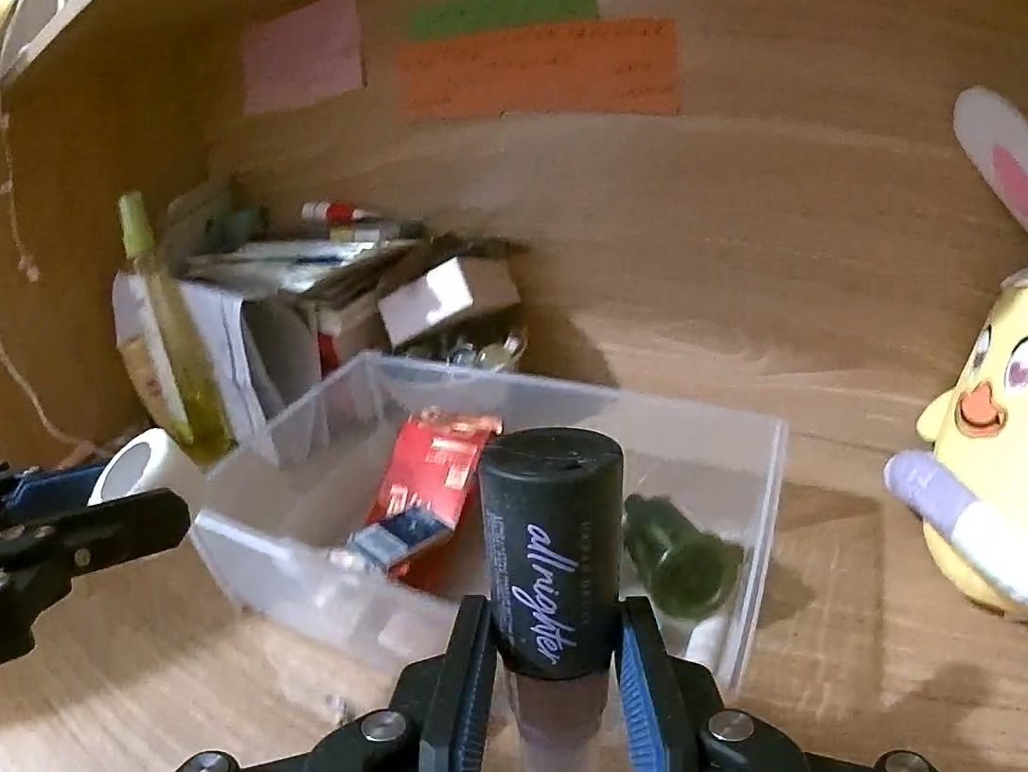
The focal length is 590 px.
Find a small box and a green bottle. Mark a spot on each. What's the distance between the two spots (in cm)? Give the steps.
Small box: pixel (462, 289), depth ≈ 35.9 cm
Green bottle: pixel (193, 404), depth ≈ 39.1 cm
Offset across the image ≈ 22.9 cm
Depth offset = 39.1 − 35.9 = 3.2 cm
Straight-line distance = √(offset across the image² + depth offset²) = √(22.9² + 3.2²) = 23.1 cm
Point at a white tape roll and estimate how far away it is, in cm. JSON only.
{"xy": [151, 460], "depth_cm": 15.4}
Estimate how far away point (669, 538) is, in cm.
24.5
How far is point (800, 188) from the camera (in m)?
0.298
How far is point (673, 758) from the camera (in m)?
0.072
